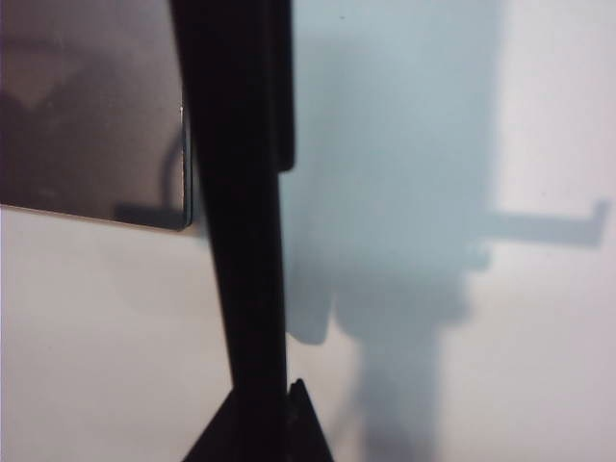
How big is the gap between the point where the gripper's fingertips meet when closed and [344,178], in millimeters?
101

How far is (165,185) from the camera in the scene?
0.171m

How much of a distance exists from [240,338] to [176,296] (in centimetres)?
14.4

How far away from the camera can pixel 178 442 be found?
0.769ft

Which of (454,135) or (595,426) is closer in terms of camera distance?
(454,135)

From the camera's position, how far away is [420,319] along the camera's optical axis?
7.45 inches

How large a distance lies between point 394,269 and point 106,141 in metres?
0.125

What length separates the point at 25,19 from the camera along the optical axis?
0.523ft

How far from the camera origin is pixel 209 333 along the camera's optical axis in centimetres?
21.0

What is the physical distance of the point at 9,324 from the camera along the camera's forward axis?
0.754 feet

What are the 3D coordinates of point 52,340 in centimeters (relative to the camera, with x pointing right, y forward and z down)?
(-13.5, 22.8, 5.7)

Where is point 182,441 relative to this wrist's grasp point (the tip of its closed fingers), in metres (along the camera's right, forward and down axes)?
(-0.061, 0.138, 0.075)

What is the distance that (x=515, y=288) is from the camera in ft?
0.584

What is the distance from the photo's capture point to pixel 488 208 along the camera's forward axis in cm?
17.0

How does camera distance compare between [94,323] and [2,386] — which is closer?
[94,323]

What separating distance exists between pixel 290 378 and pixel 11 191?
0.482 ft

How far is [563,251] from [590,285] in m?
0.018

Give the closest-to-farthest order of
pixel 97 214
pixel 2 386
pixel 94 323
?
pixel 97 214
pixel 94 323
pixel 2 386

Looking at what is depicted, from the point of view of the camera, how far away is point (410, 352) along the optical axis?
19.5 centimetres

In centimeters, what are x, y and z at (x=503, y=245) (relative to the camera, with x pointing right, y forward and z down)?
(7.5, 17.3, 0.6)

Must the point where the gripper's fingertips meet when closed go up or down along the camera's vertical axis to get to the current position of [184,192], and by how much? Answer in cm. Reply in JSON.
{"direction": "up", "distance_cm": 5.1}

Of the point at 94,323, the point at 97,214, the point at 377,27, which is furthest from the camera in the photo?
the point at 94,323

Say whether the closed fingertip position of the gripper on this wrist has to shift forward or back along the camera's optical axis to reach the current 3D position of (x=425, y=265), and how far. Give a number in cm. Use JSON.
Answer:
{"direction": "forward", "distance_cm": 8.6}

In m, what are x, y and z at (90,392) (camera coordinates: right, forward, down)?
(-0.119, 0.234, 0.087)

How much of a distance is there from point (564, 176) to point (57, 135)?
193 millimetres

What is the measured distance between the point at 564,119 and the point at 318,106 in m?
0.089

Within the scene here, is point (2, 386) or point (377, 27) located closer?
point (377, 27)
